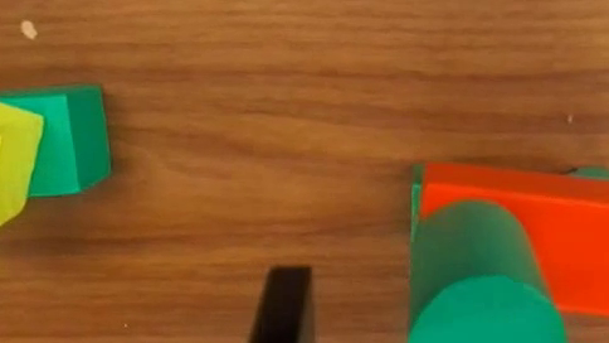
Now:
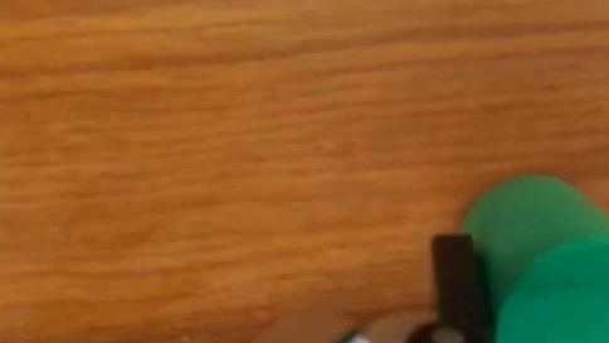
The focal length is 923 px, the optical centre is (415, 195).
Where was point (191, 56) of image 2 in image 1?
out of view
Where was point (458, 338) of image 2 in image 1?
on the gripper
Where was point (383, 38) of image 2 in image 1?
out of view
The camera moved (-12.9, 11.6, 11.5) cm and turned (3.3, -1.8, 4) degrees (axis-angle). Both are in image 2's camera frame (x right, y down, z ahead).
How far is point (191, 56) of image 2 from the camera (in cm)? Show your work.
In image 1: out of view, so can't triangulate
Depth ≈ 20.1 cm
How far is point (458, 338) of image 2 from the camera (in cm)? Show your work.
In image 1: it moves with the camera, so can't triangulate
Depth ≈ 12.6 cm
